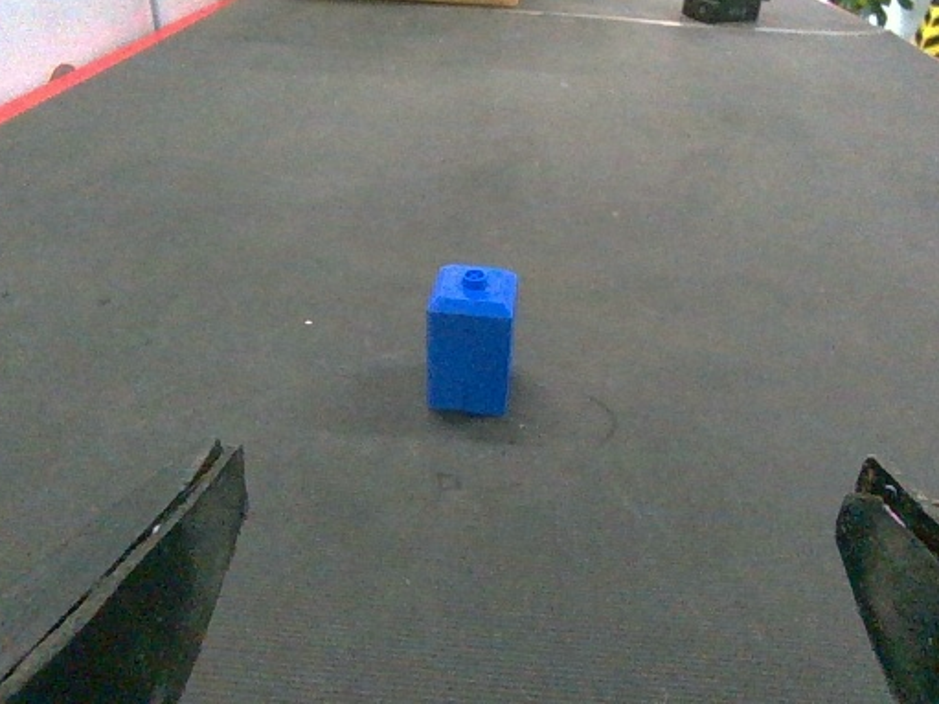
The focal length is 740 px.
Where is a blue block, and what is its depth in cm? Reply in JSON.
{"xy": [473, 340], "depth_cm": 39.3}
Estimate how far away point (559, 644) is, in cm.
30.4
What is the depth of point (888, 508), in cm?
9.2
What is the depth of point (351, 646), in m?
0.299
